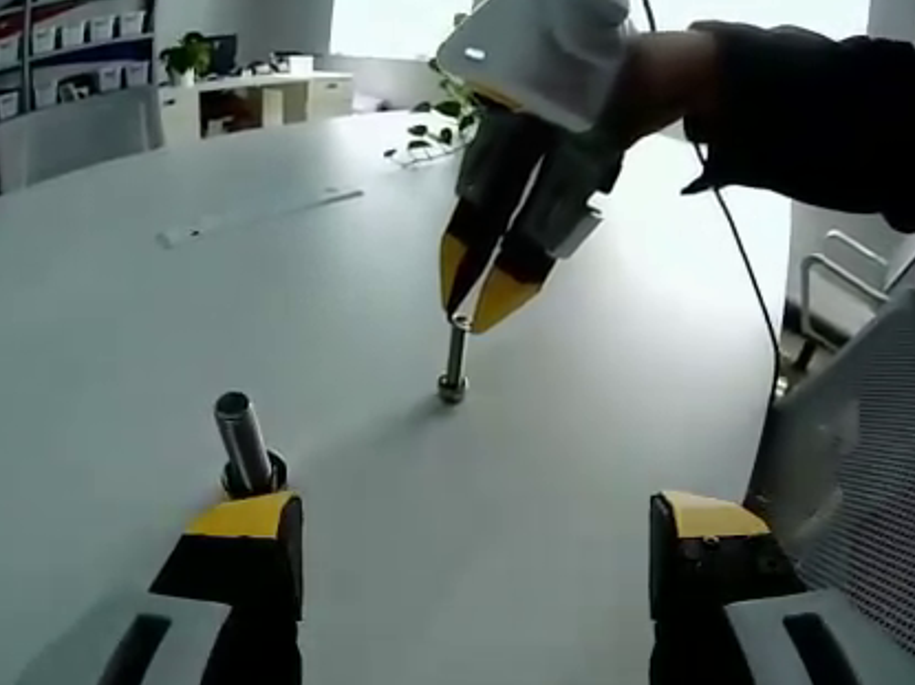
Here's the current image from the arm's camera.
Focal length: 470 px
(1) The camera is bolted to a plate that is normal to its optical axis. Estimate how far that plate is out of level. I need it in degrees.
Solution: 55 deg.
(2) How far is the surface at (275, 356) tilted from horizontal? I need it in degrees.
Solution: 0 deg.
